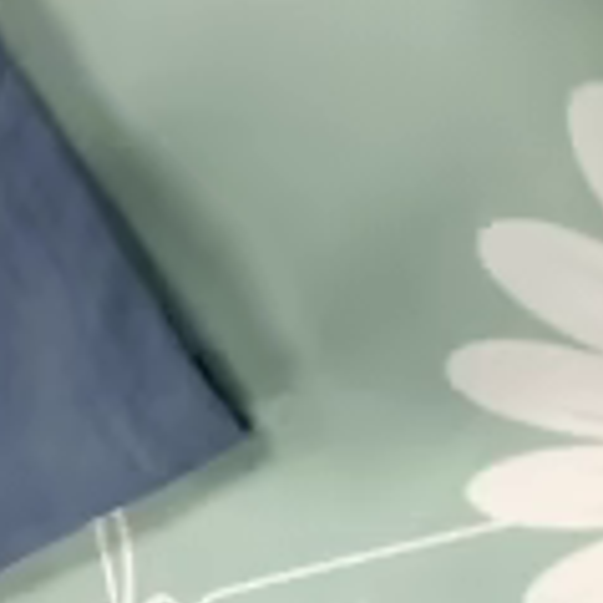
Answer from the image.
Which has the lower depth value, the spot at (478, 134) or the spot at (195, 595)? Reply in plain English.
Looks like the spot at (478, 134).
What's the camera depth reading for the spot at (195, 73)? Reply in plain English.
About 19.9 cm.
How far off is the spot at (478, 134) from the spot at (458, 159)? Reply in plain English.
About 0.5 cm.
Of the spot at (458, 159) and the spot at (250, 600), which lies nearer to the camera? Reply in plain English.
It looks like the spot at (458, 159) is nearer.
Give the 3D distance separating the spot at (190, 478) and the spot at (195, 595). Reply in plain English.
About 2.7 cm, straight-line.
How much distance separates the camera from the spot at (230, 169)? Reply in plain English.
I'd estimate 20.1 cm.
